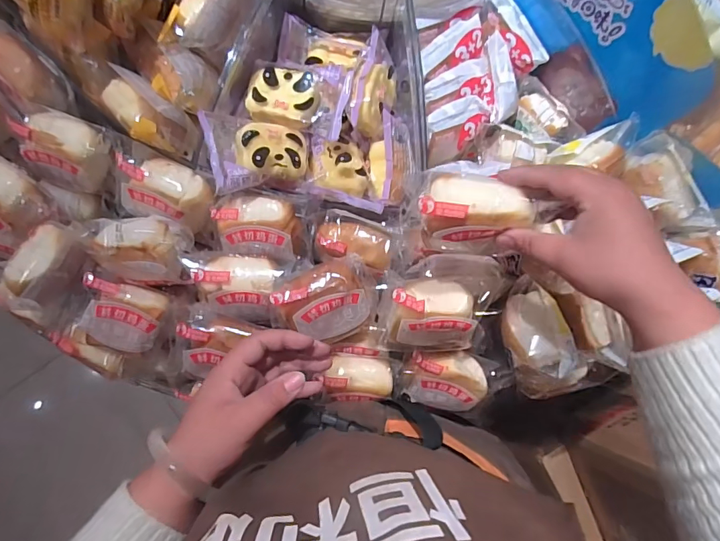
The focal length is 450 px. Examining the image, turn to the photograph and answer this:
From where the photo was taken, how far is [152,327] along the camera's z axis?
0.487 m

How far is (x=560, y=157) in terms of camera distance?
1.580ft

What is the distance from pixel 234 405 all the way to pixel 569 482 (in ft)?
2.478

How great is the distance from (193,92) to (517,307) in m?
0.413

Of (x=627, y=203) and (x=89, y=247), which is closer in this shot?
(x=627, y=203)

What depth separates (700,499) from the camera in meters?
0.297

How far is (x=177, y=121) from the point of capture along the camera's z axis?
0.472 m

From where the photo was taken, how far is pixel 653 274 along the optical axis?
0.298 metres

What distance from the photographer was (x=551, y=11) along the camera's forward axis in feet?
1.722

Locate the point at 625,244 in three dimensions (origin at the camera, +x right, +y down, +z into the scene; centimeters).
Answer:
(18.0, -1.7, 30.5)

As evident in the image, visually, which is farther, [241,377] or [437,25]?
[437,25]

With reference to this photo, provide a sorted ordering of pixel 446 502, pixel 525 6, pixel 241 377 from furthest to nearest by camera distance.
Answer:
pixel 525 6
pixel 241 377
pixel 446 502

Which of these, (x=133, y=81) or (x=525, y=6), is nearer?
(x=133, y=81)

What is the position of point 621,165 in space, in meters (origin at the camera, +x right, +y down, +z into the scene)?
(0.281, -0.113, 0.486)

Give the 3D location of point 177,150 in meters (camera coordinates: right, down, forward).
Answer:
(-0.196, -0.129, 0.486)

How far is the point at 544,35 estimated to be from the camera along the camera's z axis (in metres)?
0.544

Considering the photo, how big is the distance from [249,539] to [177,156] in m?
0.389

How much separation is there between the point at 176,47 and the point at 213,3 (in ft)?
0.203

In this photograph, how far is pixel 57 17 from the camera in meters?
0.416

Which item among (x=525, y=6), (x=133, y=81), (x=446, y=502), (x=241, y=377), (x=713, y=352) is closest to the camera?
(x=446, y=502)

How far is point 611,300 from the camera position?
0.315 m

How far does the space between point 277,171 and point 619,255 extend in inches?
13.32
